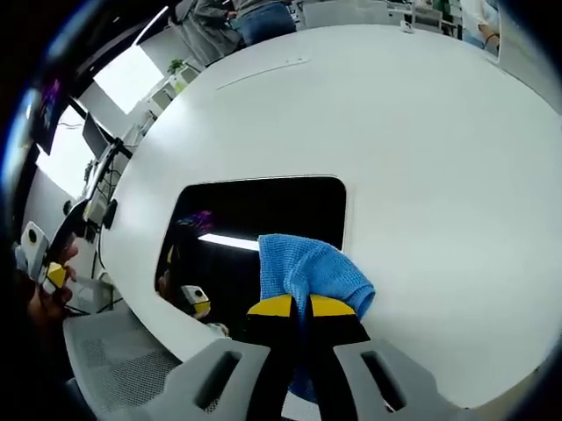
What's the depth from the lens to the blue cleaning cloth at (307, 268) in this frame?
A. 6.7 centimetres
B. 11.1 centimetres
B
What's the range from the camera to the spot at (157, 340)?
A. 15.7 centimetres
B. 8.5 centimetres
A
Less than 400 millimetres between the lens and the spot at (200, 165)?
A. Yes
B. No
A
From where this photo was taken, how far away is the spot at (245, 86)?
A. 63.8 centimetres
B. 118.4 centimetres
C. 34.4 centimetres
C
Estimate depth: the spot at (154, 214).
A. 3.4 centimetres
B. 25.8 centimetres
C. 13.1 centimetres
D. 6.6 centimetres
B
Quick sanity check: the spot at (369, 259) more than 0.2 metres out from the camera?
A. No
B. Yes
A
